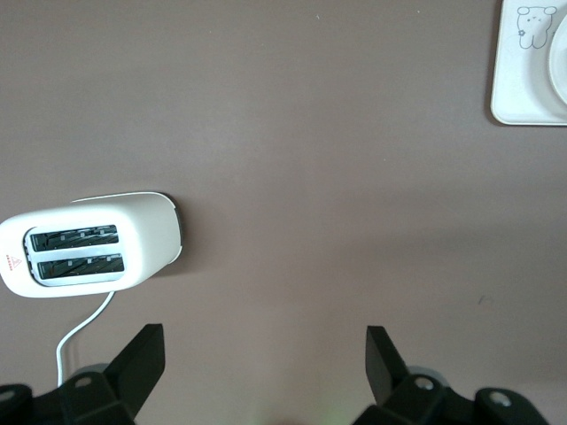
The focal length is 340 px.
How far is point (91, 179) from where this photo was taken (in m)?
0.62

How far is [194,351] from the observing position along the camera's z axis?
668 millimetres

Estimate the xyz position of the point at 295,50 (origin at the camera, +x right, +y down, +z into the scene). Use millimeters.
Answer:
(15, -279, 574)

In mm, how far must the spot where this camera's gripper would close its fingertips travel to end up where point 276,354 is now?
538

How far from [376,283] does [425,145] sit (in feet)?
0.85

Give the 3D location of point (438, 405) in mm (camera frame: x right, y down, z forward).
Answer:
(43, 54, 96)

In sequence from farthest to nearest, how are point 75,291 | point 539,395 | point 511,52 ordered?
point 539,395 → point 511,52 → point 75,291

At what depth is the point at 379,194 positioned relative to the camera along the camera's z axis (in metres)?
0.60

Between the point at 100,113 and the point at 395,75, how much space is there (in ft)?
1.70

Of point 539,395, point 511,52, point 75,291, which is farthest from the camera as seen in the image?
point 539,395

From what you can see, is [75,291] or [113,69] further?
[113,69]

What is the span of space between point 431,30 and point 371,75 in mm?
119

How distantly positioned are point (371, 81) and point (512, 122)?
0.25 meters

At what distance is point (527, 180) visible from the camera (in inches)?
23.22

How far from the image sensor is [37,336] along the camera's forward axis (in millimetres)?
678

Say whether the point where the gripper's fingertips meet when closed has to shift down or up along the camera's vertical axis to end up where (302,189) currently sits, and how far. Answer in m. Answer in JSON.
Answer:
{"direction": "up", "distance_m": 0.109}

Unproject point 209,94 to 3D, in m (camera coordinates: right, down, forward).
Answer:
(-0.133, -0.211, 0.591)

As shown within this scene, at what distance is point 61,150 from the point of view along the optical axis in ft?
2.03

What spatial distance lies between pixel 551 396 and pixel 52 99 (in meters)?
1.07

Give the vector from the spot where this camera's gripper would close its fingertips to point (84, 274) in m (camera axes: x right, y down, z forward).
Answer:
(-0.285, 0.024, 0.335)

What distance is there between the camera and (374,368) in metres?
0.14

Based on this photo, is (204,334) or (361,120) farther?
(204,334)

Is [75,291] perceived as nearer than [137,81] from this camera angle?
Yes

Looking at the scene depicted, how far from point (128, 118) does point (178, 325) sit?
39.5cm

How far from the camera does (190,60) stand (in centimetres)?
58.4

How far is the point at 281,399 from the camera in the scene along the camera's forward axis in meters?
0.68

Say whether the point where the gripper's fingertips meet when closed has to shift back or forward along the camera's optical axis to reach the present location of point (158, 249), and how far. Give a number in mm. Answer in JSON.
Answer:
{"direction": "forward", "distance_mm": 362}
